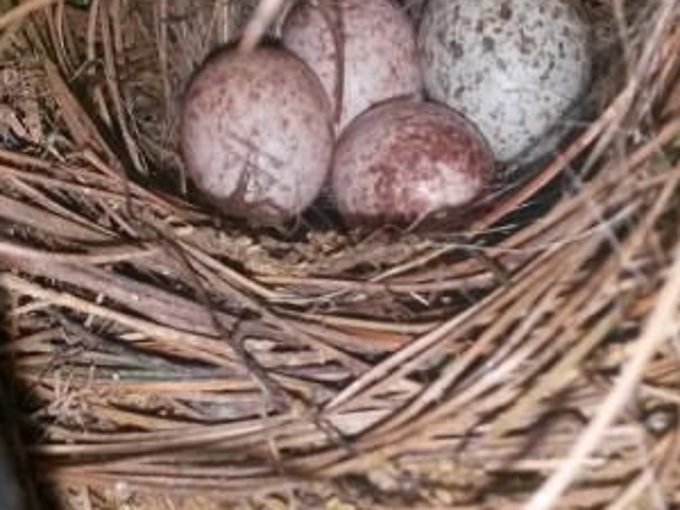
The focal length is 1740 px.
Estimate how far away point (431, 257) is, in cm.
15.6
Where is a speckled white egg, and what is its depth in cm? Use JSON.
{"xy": [506, 46], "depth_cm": 17.1}
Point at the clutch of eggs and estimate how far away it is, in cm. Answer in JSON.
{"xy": [386, 69], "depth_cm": 18.3}
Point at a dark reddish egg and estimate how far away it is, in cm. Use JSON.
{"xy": [409, 166], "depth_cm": 16.9}
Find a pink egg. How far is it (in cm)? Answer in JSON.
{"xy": [257, 134], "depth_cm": 17.0}
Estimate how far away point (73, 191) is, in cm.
15.9
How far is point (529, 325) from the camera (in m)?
0.137
